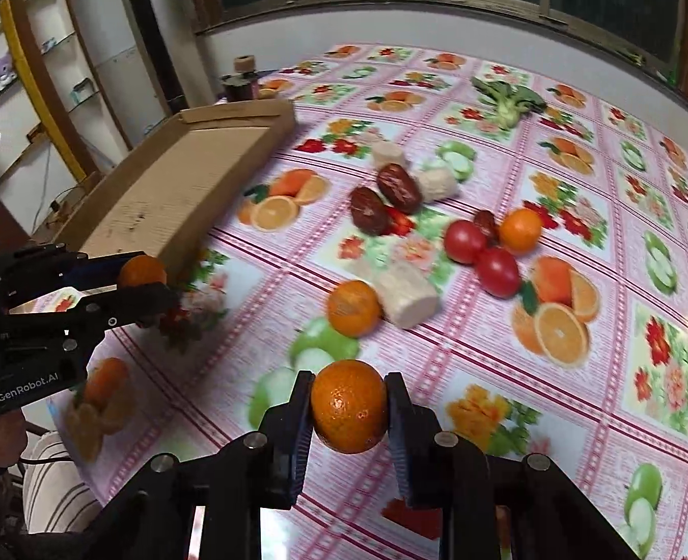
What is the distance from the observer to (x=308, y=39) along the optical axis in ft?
4.24

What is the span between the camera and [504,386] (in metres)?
0.16

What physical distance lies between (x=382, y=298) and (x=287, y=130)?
26.3 cm

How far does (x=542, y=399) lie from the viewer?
0.15 m

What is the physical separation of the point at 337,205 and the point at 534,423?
0.724 feet

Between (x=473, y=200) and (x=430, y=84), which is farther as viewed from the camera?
(x=430, y=84)

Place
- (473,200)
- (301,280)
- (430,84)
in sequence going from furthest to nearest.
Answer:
(430,84) → (473,200) → (301,280)

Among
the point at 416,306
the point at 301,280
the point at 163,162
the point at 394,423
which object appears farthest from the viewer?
the point at 163,162

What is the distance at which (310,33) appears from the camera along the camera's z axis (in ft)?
4.13

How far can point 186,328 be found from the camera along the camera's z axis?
0.675ft

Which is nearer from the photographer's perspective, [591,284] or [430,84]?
[591,284]

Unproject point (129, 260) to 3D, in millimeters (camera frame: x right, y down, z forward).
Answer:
(-125, -13, 152)

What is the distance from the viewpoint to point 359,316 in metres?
0.17

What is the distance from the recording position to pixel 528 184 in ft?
0.85

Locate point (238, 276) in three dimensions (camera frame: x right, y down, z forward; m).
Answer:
(-0.080, -0.003, 0.229)

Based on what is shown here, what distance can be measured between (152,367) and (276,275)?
0.12m

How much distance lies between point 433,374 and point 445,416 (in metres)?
0.03

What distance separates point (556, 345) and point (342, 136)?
0.30 m

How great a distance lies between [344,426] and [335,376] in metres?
0.02

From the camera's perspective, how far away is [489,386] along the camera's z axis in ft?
0.53

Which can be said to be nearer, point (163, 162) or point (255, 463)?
point (255, 463)

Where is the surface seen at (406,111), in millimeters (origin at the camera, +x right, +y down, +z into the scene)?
(81, -222, 365)

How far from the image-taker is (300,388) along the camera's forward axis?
0.10 meters
